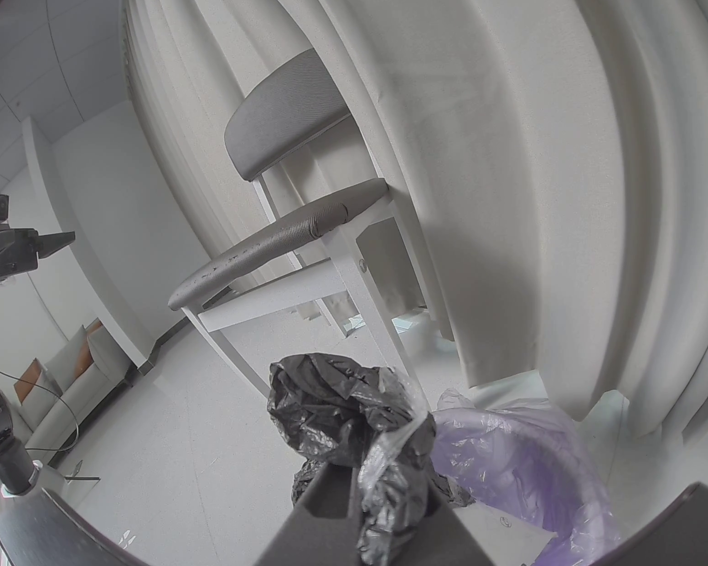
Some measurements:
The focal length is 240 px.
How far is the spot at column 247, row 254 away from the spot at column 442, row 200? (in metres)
0.24 metres
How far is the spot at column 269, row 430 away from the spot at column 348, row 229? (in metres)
0.64 metres
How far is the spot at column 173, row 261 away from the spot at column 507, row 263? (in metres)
2.75 metres
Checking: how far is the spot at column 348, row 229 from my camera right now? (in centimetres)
24 centimetres
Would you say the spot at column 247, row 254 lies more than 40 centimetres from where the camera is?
No
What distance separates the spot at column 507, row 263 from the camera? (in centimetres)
30 centimetres
